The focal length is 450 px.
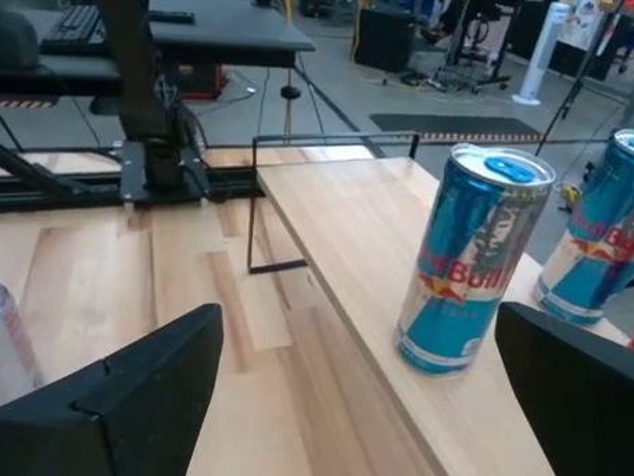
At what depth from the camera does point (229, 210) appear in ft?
2.243

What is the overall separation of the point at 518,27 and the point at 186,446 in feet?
18.193

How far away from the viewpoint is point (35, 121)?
2.619 m

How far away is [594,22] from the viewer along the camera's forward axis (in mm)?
4380

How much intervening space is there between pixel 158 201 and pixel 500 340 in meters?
0.619

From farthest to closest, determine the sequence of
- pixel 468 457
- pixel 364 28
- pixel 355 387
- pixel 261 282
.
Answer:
pixel 364 28
pixel 261 282
pixel 355 387
pixel 468 457

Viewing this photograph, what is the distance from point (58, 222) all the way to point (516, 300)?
573 millimetres

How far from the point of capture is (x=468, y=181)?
21.7 cm

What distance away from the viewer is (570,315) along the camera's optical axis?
1.087 feet

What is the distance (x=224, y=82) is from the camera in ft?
11.776

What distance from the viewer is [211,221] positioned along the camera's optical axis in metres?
0.653

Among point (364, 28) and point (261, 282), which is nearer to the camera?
point (261, 282)

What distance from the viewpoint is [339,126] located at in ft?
10.522

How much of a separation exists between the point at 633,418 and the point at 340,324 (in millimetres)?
454

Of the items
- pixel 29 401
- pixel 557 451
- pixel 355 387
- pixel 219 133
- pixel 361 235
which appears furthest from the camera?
pixel 219 133

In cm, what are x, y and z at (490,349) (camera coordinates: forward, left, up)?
(30.6, -11.9, -7.6)

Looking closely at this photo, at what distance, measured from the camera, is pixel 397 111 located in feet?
11.821

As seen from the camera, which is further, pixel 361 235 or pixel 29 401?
pixel 361 235

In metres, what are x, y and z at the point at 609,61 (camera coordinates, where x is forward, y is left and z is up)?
(4.369, -2.877, 1.730)

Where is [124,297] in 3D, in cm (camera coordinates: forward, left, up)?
(50.9, 21.7, -6.7)

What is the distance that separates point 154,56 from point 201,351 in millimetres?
553

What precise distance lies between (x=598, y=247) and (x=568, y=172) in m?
3.168

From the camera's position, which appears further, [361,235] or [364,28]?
[364,28]
